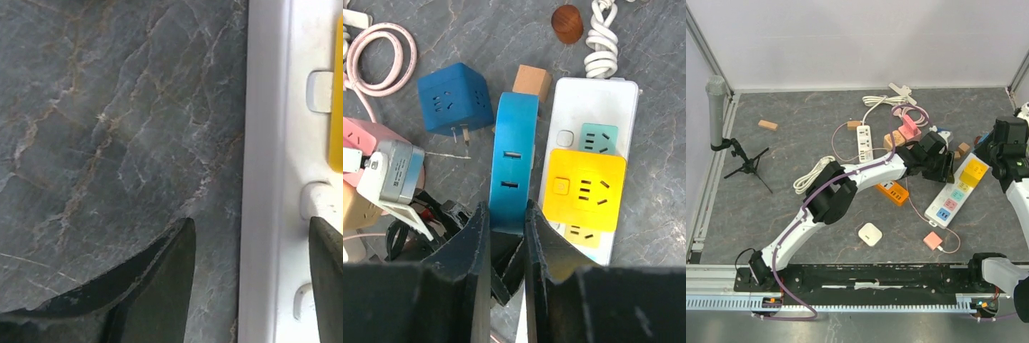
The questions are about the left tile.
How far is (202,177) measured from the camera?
0.520ft

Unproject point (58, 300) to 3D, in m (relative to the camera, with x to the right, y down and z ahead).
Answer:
(-0.021, 0.025, 0.081)

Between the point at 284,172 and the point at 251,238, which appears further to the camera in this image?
the point at 251,238

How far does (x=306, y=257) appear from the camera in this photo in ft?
0.47

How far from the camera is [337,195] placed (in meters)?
0.14

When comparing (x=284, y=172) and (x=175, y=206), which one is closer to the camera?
(x=284, y=172)

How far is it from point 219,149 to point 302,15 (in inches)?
2.35

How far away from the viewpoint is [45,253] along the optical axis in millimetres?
143

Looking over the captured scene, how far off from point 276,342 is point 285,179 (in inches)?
2.57

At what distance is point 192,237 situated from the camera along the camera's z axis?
0.14 m

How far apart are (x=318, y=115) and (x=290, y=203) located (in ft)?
0.11

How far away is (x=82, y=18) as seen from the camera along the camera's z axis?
13.5 cm

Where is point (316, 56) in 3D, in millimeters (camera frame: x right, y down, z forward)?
(51, -41, 132)

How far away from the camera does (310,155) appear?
5.41 inches

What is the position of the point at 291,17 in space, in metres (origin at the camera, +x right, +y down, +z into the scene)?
(0.040, -0.053, 0.128)

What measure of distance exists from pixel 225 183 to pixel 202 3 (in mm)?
71

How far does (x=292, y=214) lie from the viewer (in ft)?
0.46

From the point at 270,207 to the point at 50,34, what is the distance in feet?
0.30

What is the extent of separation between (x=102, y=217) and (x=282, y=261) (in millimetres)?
68

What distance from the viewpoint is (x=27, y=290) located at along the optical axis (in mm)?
143
